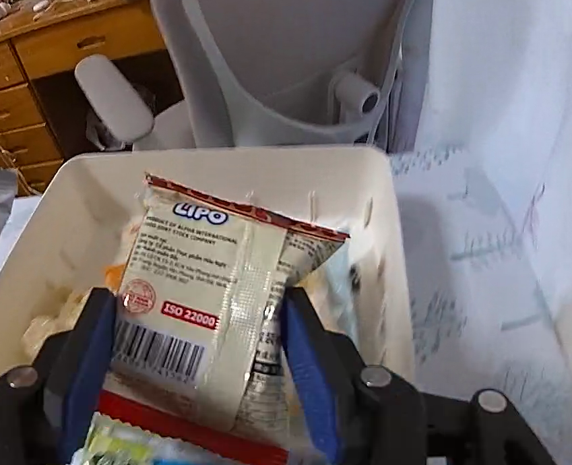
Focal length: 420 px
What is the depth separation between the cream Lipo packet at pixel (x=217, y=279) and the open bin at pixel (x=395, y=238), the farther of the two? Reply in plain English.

With the cream Lipo packet at pixel (x=217, y=279) set to zero depth, the open bin at pixel (x=395, y=238) sits at 7.2 in.

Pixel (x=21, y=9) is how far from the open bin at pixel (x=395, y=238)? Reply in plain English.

The distance separating the open bin at pixel (x=395, y=238) and pixel (x=21, y=9) is roughly 54.1 in.

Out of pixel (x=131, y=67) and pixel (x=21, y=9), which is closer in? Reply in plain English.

Checking pixel (x=131, y=67) against pixel (x=21, y=9), the one with less depth is pixel (x=21, y=9).

